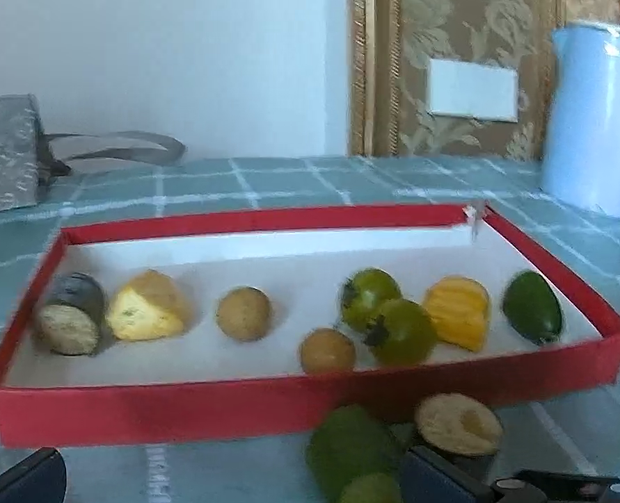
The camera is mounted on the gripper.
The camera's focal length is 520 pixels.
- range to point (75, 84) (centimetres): 71.6
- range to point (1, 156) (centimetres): 44.8
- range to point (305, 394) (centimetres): 20.0
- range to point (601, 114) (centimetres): 55.1
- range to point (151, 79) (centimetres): 75.1
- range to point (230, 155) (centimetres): 83.0
